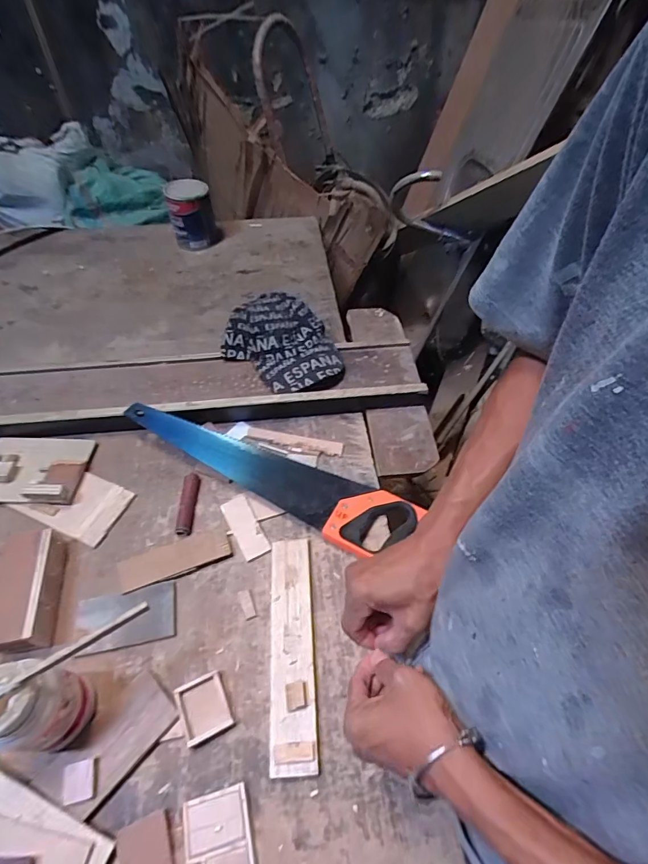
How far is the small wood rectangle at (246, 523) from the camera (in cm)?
65.6
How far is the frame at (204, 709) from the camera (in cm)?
51.8
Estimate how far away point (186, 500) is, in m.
0.666
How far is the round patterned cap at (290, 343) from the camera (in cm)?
82.3
